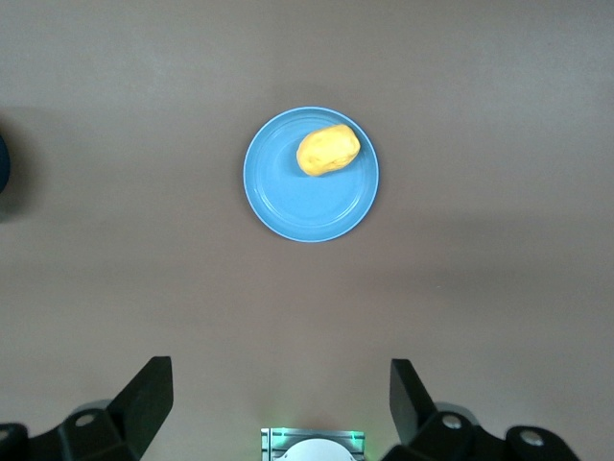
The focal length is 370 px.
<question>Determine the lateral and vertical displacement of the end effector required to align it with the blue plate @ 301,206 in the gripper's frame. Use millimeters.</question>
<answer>It's 3 mm to the right and 50 mm up in the gripper's frame.</answer>
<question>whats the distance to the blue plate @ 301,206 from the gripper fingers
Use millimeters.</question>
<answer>The blue plate @ 301,206 is 418 mm away.</answer>
